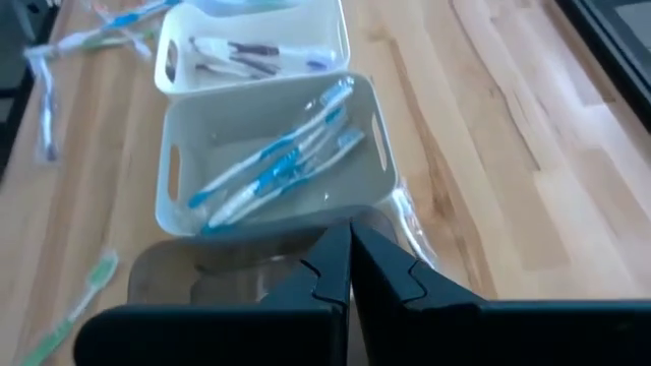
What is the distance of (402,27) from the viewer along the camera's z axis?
1.467 feet

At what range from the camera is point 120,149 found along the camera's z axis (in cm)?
38.8

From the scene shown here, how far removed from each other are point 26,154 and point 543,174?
0.586 metres

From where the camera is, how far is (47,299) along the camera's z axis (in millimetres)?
315

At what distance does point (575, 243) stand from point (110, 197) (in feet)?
1.552

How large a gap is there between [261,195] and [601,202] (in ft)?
1.085

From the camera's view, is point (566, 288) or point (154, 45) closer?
point (566, 288)

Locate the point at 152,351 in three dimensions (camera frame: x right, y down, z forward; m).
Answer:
(-0.019, 0.019, 0.036)

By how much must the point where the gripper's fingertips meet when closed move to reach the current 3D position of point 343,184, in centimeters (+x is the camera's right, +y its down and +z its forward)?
(0.9, -1.4, 23.5)

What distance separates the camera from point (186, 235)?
0.255m

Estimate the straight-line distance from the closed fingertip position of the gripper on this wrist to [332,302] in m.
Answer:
0.051

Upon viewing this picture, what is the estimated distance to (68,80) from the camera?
0.444m

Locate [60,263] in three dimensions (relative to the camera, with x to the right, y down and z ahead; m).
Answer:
(-0.266, 0.084, 0.331)

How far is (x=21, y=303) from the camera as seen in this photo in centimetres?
31.5

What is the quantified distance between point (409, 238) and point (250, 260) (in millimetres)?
151

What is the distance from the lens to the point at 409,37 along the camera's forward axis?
17.27 inches

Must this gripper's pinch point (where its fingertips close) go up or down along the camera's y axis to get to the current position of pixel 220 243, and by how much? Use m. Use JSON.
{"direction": "down", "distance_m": 0.032}

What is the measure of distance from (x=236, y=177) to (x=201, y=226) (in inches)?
2.14

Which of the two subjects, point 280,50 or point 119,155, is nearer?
point 280,50

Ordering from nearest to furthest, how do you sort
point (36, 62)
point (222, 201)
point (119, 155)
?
point (222, 201), point (119, 155), point (36, 62)

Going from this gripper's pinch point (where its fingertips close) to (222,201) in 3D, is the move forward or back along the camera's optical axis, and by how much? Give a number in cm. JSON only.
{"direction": "forward", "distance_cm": 19.9}

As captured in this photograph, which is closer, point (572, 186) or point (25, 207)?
point (572, 186)

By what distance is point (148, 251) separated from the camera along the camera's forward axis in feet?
0.802

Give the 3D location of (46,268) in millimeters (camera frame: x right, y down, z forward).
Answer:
(-278, 89, 329)

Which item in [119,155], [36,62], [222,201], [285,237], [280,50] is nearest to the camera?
[285,237]

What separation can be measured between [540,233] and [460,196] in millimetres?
79

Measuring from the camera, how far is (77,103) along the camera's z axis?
42.6 centimetres
